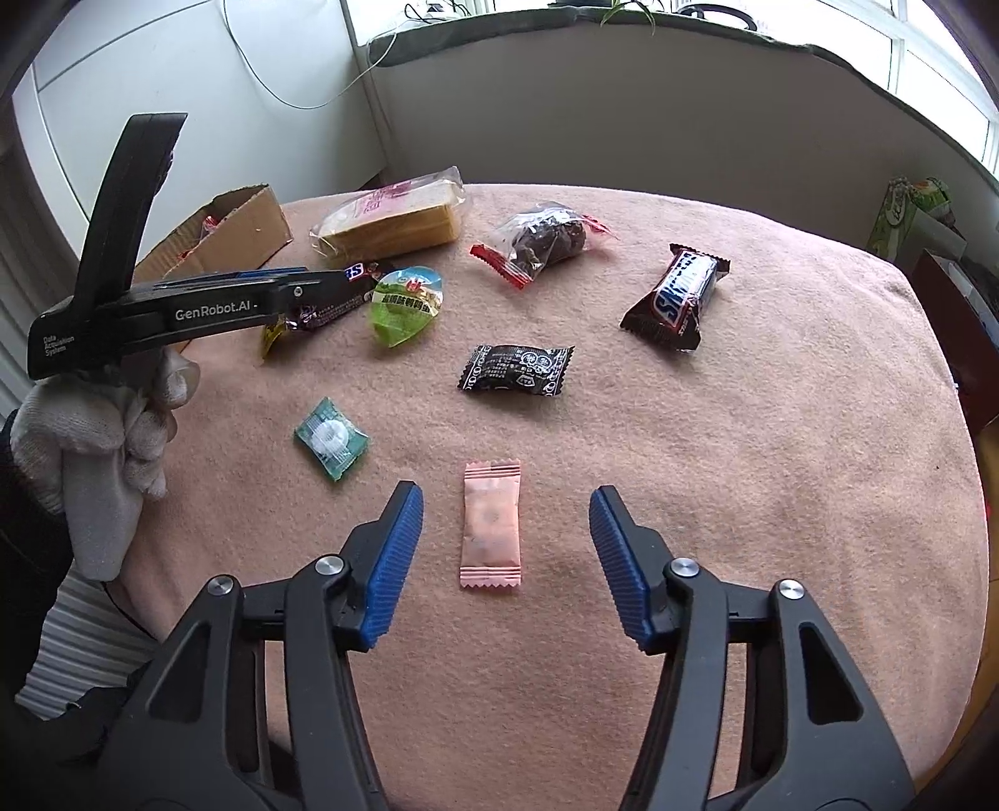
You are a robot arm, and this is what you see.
The pink sachet measures 2.1 centimeters across.
The distance separating the green mint packet seen at (330,440) and the black candy seen at (514,369) is roughly 9.1 centimeters.
